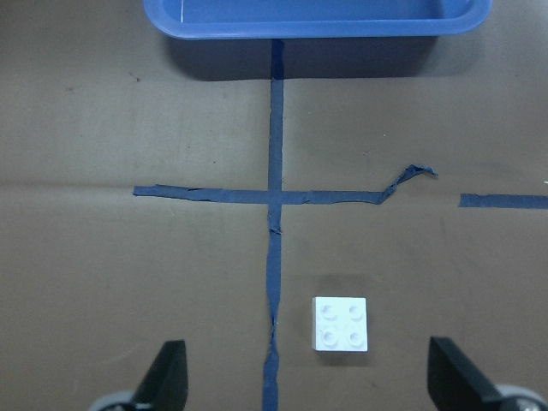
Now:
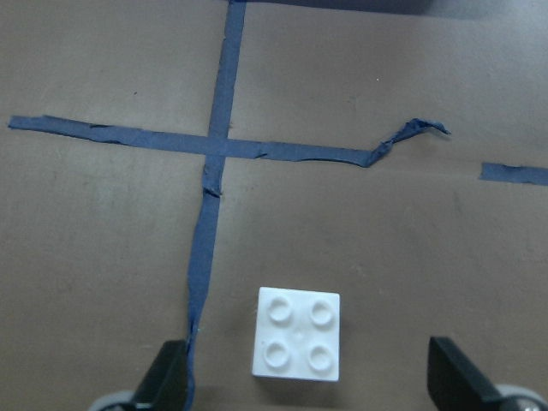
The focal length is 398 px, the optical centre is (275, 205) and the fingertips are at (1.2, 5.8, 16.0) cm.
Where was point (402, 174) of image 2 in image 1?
[404, 207]
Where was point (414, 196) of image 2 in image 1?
[413, 223]
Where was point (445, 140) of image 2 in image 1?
[434, 179]
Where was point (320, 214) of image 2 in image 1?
[349, 241]
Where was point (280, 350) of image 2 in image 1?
[331, 335]
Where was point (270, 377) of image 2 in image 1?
[326, 351]
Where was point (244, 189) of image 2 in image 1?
[296, 227]
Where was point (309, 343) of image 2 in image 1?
[349, 330]
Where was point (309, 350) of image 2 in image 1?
[349, 334]
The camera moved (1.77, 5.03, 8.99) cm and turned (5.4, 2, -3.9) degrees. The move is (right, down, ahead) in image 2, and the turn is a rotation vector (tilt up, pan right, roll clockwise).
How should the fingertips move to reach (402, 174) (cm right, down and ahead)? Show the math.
Match in image 1: (404, 207)
Lens distortion: small
Corrected for the turn = (404, 207) rotated by (-5.4, -2, 3.9) degrees = (388, 253)
Shift in y = 253 − 174 = 79 px
Pixels from centre = 253 − 205 = 48 px
Depth = (focal length × move down − pixels from centre × move ahead) / shift = (398 × 5.03 − 48 × 8.99) / 79 = (2001.94 − 431.52) / 79 = 1570.42 / 79 = 19.9 cm
Right of the camera = (x − centre x) × depth / focal length = (402 − 275) × 19.9 / 398 = 6.3 cm
Down from the camera = (y − centre y) × depth / focal length = (174 − 205) × 19.9 / 398 = -1.6 cm
Offset = (right, down, depth) − fingertips = (6.3, -1.6, 19.9) − (1.2, 5.8, 16.0) = (5.1, -7.4, 3.9) cm
Between the fingers? no
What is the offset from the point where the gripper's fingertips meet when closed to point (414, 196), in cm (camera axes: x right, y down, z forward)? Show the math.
Match in image 1: (413, 223)
Lens distortion: small
Corrected for the turn = (413, 223) rotated by (-5.4, -2, 3.9) degrees = (396, 269)
Shift in y = 269 − 196 = 73 px
Pixels from centre = 269 − 205 = 64 px
Depth = (focal length × move down − pixels from centre × move ahead) / shift = (398 × 5.03 − 64 × 8.99) / 73 = (2001.94 − 575.36) / 73 = 1426.58 / 73 = 19.5 cm
Right of the camera = (x − centre x) × depth / focal length = (414 − 275) × 19.5 / 398 = 6.8 cm
Down from the camera = (y − centre y) × depth / focal length = (196 − 205) × 19.5 / 398 = -0.4 cm
Offset = (right, down, depth) − fingertips = (6.8, -0.4, 19.5) − (1.2, 5.8, 16.0) = (5.6, -6.2, 3.5) cm
Between the fingers? no
